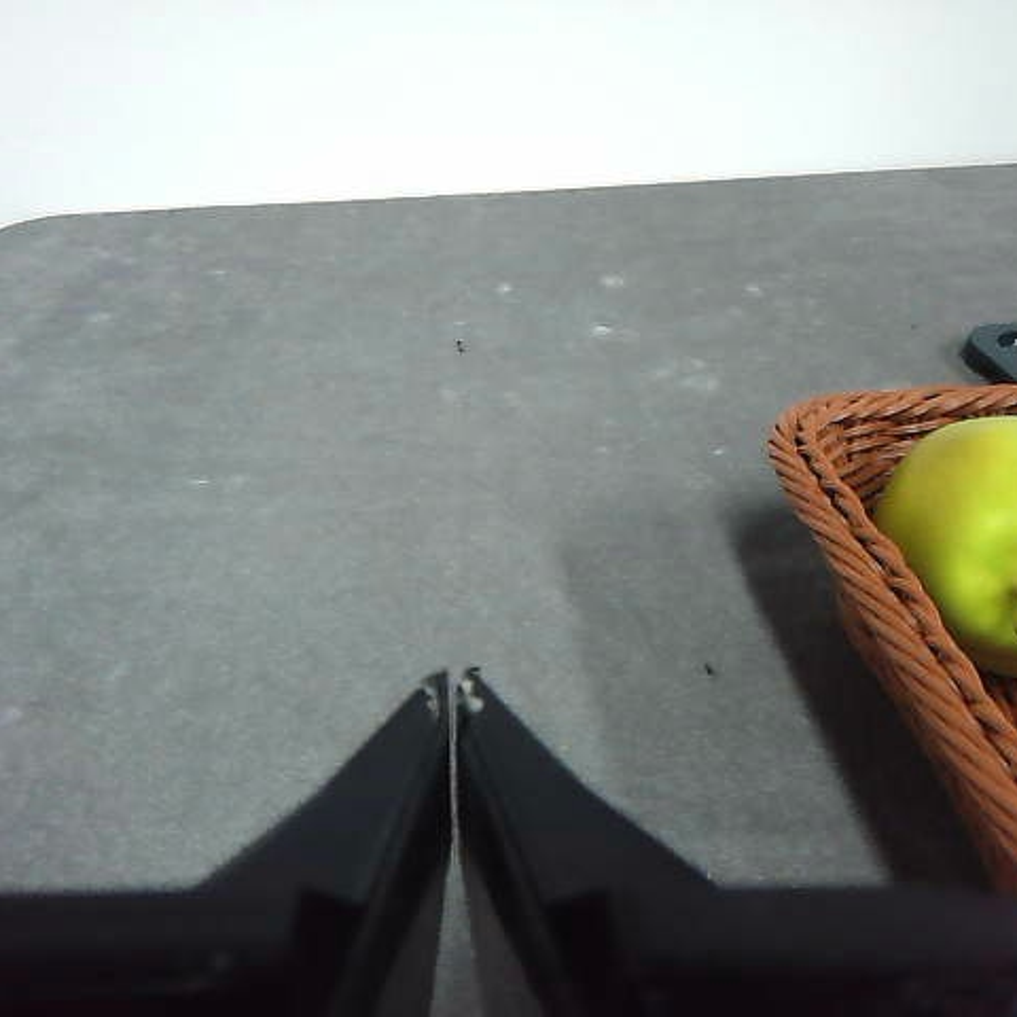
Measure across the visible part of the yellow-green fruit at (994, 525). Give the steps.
Actual size ≈ 6.9 cm
Edge pixels: (994, 416), (994, 672)
Apparent size = 672 − 416 = 256 px
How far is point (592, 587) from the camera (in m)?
0.338
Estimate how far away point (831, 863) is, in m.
0.243
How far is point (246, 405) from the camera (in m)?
0.464
